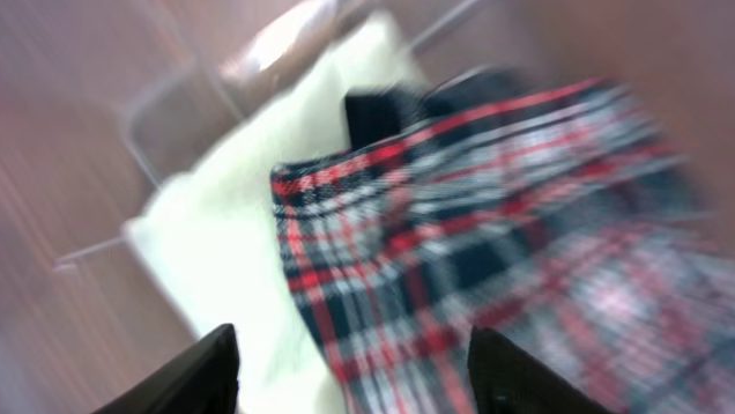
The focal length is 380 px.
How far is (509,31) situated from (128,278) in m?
0.288

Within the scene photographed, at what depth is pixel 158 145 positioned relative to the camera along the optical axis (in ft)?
0.779

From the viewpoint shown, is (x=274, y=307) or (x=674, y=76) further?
(x=674, y=76)

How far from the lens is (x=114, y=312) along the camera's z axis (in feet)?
0.805

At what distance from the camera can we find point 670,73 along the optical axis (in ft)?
0.741

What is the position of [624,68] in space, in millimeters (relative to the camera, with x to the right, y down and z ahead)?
(156, -84, 226)

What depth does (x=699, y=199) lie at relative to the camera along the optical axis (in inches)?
9.03

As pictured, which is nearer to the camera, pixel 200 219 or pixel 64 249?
pixel 200 219

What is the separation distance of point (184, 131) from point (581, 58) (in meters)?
0.251

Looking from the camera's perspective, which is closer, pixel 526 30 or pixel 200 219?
pixel 200 219

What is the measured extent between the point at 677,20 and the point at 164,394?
0.308m

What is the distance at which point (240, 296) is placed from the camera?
156 mm

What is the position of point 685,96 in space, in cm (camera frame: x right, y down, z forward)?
(19.2, -6.7, 22.6)

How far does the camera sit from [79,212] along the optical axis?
242mm

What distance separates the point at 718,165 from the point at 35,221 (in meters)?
0.435

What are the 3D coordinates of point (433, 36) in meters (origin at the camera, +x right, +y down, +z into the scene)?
(0.040, -0.104, 0.228)

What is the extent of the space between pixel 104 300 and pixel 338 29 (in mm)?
233

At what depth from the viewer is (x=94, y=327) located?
0.808ft

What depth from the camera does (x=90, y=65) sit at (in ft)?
0.772

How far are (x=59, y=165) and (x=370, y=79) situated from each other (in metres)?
0.215

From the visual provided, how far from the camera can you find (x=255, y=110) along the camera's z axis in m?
0.234
